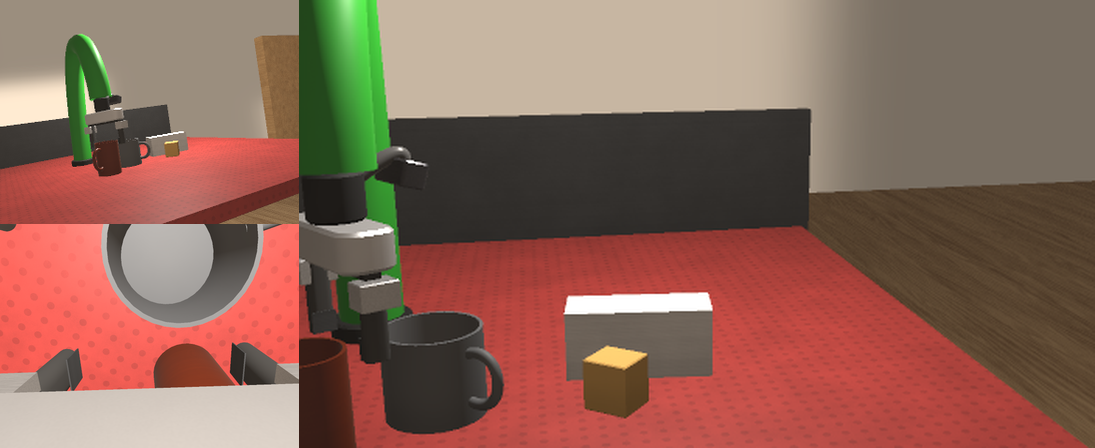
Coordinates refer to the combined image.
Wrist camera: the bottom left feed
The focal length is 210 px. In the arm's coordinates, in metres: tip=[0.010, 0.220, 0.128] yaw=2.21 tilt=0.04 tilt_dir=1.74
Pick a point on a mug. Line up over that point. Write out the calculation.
Mug: at (181, 268)
Spot straight below the gripper: (151, 329)
Offset right in the picture ~ 0.030 m
Offset up in the picture ~ 0.059 m
Picture right, in the arm's axes = (cos(yaw), sin(yaw)) = (cos(2.21), sin(2.21)) = (-0.597, 0.803)
Picture up, in the arm's axes = (-sin(yaw), cos(yaw)) = (-0.803, -0.597)
Move = offset right * picture right + offset up * picture up = 0.030 * (-0.597, 0.803) + 0.059 * (-0.803, -0.597) = (-0.065, -0.011) m
Goal = tip + move = (0.010, 0.220) + (-0.065, -0.011) = (-0.055, 0.209) m
Length of the move = sqrt((-0.065)**2 + (-0.011)**2) = 0.066 m
Lined up before moving (within 0.02 m)? 0.066 >= 0.02, so no
